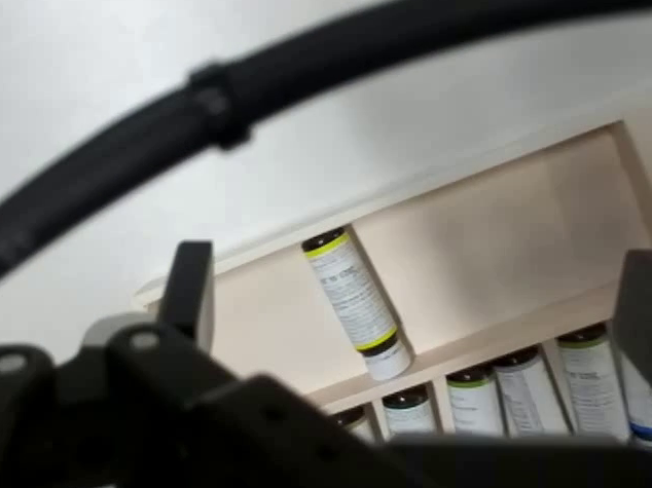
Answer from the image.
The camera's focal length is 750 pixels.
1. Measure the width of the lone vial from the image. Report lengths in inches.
1.0 inches
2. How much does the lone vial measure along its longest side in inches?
3.2 inches
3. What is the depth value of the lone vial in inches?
14.5 inches
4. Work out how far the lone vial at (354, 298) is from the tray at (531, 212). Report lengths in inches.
3.9 inches
